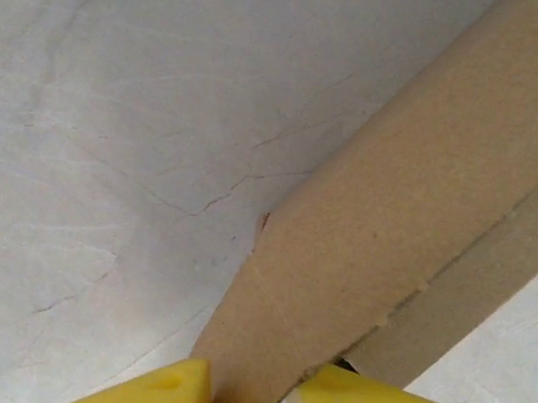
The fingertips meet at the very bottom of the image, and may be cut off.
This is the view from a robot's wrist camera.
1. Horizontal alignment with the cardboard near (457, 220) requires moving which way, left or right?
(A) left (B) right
B
